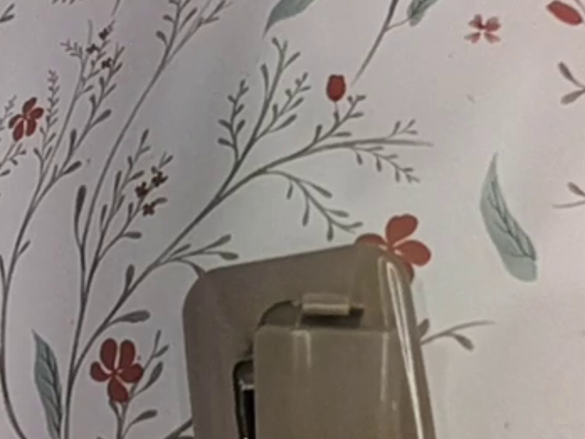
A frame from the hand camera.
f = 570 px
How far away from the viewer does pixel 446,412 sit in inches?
4.6 inches

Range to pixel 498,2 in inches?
5.9 inches

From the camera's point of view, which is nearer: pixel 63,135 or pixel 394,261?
pixel 394,261

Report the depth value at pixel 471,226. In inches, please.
5.1 inches

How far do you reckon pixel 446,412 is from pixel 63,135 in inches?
5.2 inches

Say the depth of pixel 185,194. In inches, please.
5.8 inches

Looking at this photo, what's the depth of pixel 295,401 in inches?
3.5 inches

